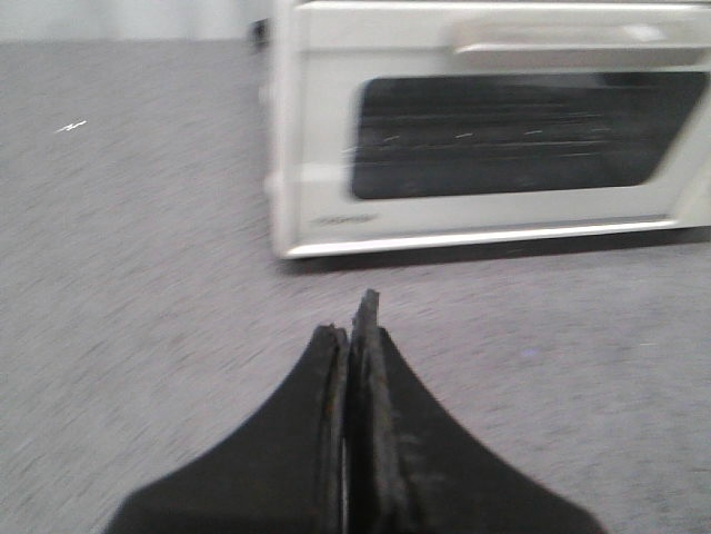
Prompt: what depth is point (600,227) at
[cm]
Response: Depth: 39.8 cm.

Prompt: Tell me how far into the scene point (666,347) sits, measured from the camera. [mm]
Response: Looks like 368 mm.

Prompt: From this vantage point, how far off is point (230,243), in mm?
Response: Maybe 415 mm.

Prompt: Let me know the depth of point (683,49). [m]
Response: Roughly 0.285 m from the viewpoint.

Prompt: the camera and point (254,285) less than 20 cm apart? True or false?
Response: false

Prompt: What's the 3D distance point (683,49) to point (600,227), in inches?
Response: I get 5.7 in.

